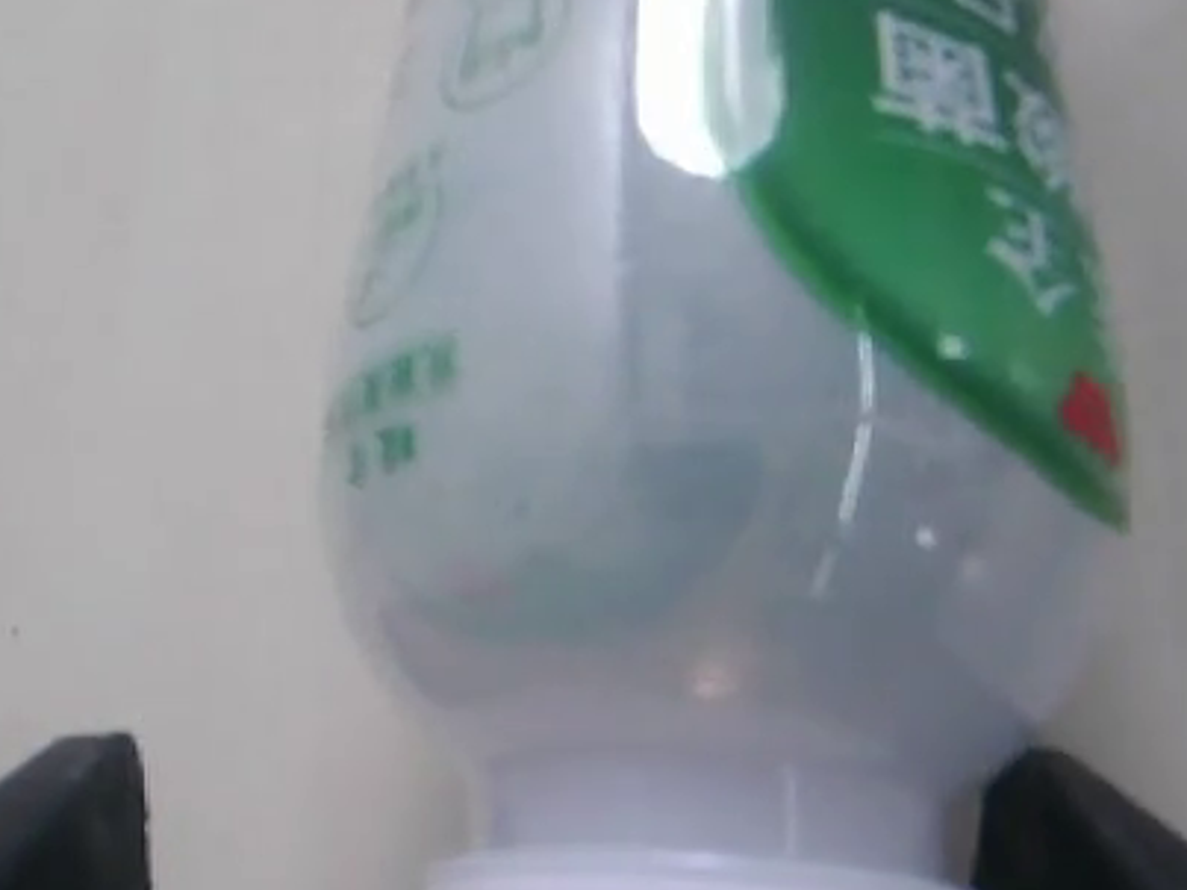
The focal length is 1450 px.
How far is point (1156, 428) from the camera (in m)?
0.14
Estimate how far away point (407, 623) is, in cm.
9.8
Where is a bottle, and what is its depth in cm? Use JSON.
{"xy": [599, 496], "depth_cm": 9.2}
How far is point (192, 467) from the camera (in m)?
0.19
